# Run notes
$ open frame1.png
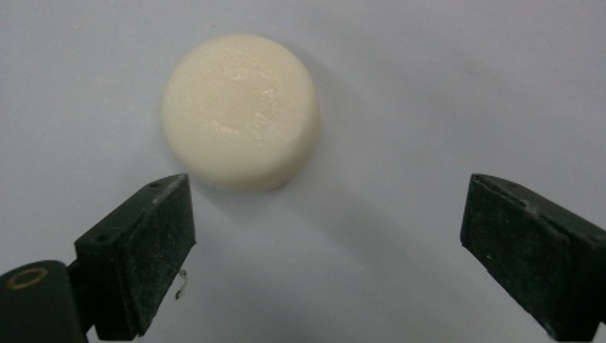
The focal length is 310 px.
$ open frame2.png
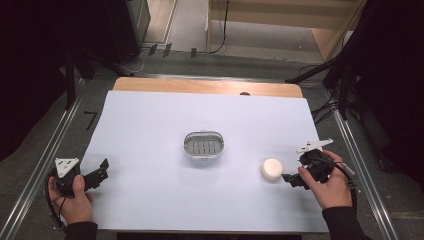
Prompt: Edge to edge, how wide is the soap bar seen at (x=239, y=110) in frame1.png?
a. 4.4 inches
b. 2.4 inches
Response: b.

